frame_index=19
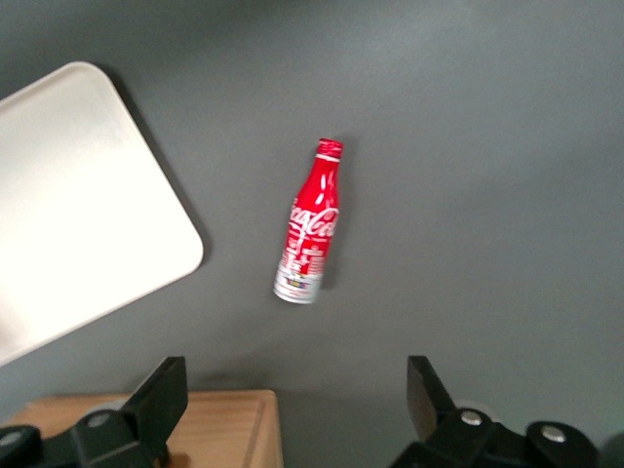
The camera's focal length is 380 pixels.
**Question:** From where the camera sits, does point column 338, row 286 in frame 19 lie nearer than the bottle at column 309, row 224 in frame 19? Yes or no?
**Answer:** No.

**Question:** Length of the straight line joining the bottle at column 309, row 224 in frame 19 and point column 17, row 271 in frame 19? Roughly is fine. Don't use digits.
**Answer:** Thirty-eight centimetres.

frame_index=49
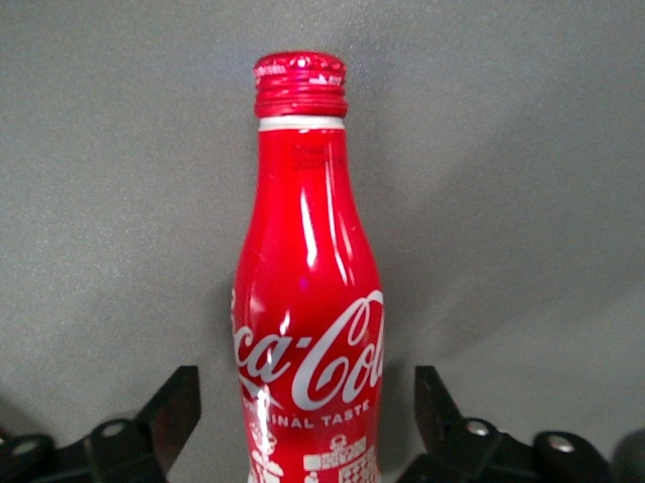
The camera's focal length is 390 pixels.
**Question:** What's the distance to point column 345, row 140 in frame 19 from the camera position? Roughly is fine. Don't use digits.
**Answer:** Forty-four centimetres.

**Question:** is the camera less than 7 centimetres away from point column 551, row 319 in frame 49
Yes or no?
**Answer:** No.

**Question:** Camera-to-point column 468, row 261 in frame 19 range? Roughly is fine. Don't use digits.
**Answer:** Forty-seven centimetres.

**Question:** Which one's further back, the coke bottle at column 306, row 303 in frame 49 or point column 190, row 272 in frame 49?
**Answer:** Point column 190, row 272 in frame 49.

